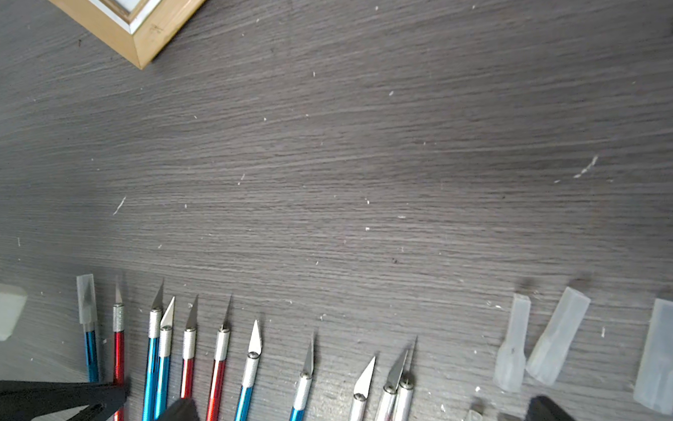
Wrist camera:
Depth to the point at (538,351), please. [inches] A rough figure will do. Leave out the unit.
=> 6
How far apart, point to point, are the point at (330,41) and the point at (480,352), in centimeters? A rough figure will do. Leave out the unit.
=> 19
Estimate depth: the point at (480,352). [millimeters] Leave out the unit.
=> 164
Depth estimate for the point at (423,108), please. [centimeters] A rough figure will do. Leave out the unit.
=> 18
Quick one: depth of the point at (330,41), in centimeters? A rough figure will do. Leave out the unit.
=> 21
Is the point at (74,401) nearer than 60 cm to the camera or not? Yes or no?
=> yes
